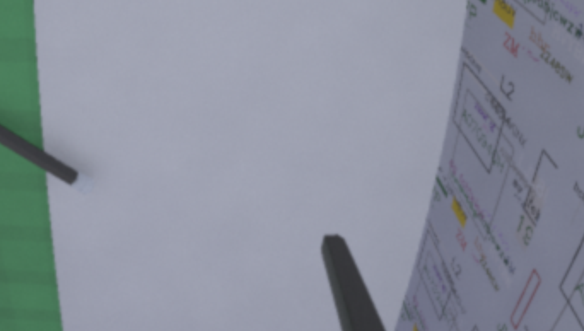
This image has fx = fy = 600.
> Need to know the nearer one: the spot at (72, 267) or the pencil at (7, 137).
pencil at (7, 137)
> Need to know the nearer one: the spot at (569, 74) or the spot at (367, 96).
spot at (367, 96)
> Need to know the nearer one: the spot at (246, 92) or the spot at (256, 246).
spot at (246, 92)
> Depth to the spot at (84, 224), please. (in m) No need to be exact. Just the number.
0.28
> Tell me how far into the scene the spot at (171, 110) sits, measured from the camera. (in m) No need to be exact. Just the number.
0.25
